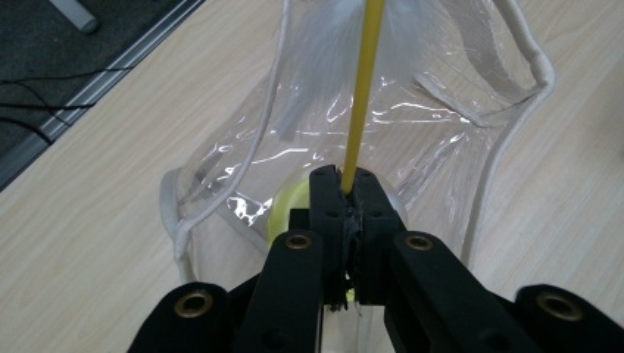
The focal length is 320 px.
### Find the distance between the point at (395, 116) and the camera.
Around 34.1cm.

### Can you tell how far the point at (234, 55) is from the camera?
Maybe 37.0cm.

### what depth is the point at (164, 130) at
The depth is 35.3cm.

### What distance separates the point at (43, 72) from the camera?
It's about 111.6cm away.

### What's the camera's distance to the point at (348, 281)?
It's about 9.2cm away.

